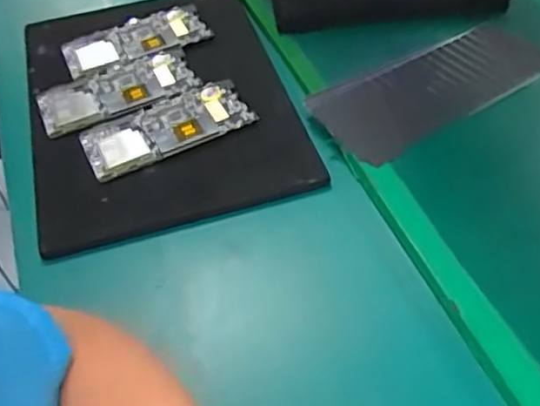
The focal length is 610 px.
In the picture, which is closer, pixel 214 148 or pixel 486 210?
pixel 486 210

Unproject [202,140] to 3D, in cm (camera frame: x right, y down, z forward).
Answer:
(-6.0, -5.5, 53.9)

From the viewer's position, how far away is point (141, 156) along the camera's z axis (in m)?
0.525

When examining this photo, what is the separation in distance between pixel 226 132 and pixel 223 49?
0.388 feet

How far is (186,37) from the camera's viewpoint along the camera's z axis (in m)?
0.625

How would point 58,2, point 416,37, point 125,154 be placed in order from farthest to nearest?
point 58,2 > point 416,37 > point 125,154

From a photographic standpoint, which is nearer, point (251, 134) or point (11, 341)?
point (11, 341)

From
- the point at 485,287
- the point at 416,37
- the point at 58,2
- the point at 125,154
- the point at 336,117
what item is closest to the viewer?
the point at 485,287

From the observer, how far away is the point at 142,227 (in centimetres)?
49.4

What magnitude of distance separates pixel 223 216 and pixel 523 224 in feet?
0.784

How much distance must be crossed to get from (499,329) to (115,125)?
0.362 m

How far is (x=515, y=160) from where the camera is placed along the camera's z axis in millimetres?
505

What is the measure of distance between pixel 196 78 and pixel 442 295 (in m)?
0.309

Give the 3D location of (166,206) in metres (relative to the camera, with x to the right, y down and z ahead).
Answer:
(-0.086, 0.003, 0.505)

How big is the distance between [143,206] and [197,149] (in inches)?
2.90

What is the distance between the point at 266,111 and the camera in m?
0.564

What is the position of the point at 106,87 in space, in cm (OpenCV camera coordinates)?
(-15.8, -11.1, 58.4)

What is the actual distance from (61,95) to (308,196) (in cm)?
25.9

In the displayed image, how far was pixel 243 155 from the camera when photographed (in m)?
0.537

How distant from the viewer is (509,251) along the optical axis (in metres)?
0.477

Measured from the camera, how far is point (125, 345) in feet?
1.151

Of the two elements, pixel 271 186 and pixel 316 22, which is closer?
pixel 271 186

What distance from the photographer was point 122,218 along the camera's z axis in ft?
1.629
